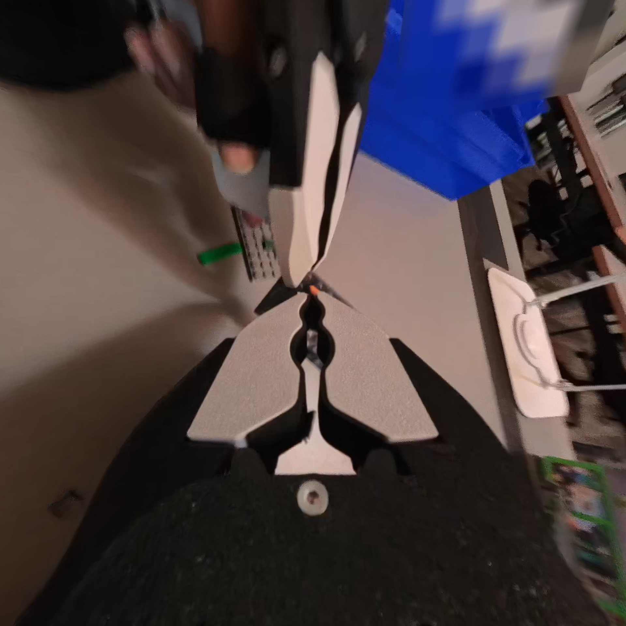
1. What distance is point (539,324) from the camera at in inches?
Around 17.8 inches.
2. How far does point (126,69) lie from the point of view of this shot in inches?
Around 7.3 inches.
3. Where along the depth axis is point (88,494), counting from the camera in inches?
Around 4.9 inches.
